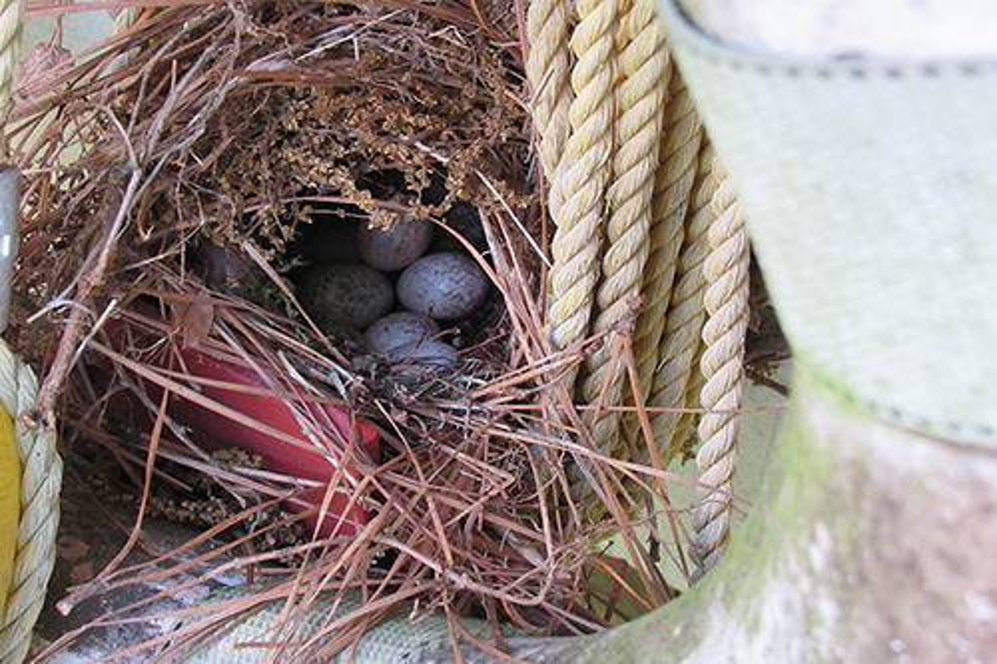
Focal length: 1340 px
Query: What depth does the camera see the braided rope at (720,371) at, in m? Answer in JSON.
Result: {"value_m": 0.239}
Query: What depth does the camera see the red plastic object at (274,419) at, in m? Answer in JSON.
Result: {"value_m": 0.265}
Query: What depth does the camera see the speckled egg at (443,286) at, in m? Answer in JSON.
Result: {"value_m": 0.311}
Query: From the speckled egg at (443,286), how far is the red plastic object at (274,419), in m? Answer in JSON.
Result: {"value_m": 0.063}
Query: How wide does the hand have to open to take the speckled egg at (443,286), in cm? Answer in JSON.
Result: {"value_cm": 1.5}
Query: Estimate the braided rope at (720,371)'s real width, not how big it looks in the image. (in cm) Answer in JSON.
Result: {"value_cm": 0.7}
